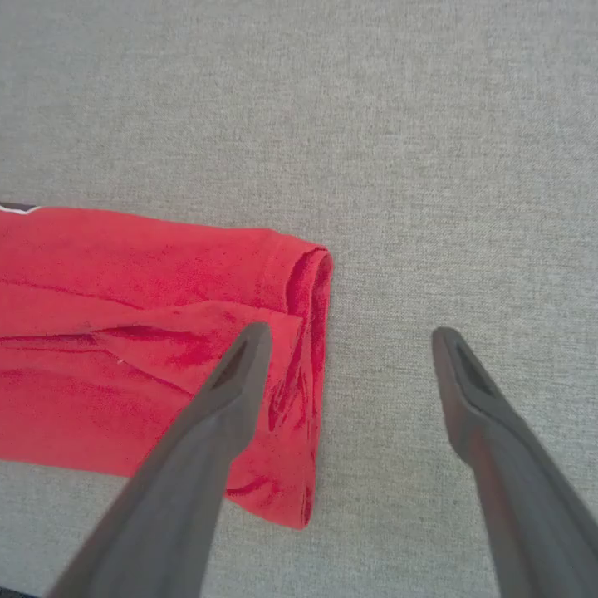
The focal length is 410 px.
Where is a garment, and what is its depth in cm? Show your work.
Position in the image: (22, 329)
Edges: (44, 464), (74, 209)
Apparent size = sqrt((74 - 44)^2 + (464 - 209)^2) = 257 px
Actual size: about 12.2 cm
Distance = focal length * actual size / apparent size = 410 * 12.2 / 257 = 19.5 cm
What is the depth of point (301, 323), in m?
0.165
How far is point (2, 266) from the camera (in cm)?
19.7
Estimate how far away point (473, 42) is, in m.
0.195
